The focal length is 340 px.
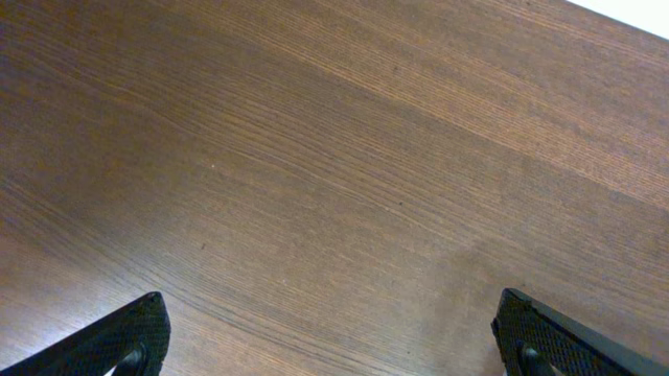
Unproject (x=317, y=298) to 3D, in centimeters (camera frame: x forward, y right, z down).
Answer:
(33.8, -1.8, 10.9)

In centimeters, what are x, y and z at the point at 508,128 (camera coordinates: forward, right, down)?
(33.1, 17.0, -5.9)

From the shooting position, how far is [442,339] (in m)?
0.335

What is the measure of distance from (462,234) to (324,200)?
0.458 ft

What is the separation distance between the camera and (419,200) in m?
0.333

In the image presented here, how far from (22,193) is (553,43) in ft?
1.825

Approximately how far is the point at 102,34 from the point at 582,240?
1.713 feet

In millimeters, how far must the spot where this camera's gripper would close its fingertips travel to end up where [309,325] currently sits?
265

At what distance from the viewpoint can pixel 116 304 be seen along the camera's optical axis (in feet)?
1.130

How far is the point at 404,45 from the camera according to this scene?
0.332 metres

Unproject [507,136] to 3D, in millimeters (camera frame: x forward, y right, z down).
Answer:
(331, 169, -51)

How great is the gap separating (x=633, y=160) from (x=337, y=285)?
1.034ft

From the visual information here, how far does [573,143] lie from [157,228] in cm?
42.2

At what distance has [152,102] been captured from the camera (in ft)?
1.118

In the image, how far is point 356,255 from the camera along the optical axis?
33.6cm

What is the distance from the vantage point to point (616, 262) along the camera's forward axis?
1.076 ft

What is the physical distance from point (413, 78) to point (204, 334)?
331 millimetres

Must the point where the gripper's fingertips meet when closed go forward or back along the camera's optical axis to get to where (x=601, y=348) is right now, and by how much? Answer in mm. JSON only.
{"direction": "back", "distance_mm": 33}

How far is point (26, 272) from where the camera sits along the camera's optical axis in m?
0.347

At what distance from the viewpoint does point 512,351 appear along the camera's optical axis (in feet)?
0.287

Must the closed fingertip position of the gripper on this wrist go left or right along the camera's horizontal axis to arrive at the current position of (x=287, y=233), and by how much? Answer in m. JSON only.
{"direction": "left", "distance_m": 0.046}

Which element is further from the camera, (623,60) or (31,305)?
(31,305)

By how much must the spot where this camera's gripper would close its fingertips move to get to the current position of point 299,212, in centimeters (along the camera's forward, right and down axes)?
(24.2, -3.4, -1.0)
